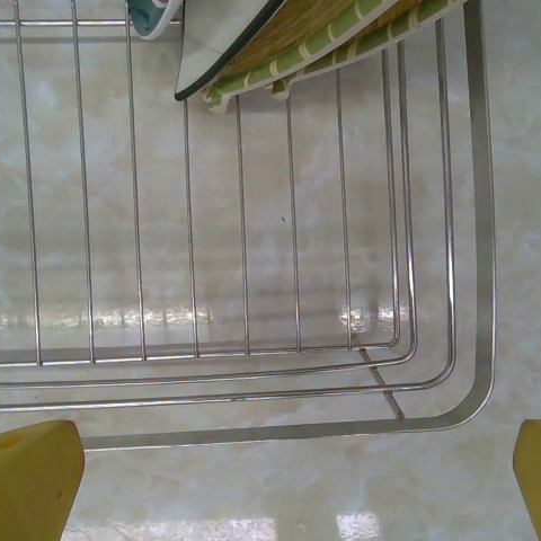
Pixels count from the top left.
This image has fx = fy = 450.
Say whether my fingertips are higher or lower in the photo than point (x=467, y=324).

The fingertips are lower in the photo.

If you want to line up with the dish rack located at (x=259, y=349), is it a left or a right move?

That's left.

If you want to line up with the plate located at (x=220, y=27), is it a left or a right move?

That's left.

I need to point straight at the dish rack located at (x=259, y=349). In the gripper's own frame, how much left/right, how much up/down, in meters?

Move 0.023 meters left and 0.093 meters down.

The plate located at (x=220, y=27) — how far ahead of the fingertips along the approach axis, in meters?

0.163 meters along the approach axis.

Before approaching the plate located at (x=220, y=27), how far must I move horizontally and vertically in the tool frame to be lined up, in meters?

You'd move 0.035 meters left and 0.087 meters up.

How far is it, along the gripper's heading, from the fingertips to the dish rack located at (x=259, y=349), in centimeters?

Roughly 16.5 centimeters ahead of the tips.

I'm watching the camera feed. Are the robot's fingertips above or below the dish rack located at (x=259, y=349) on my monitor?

The robot's fingertips appear below the dish rack located at (x=259, y=349) in the photo.

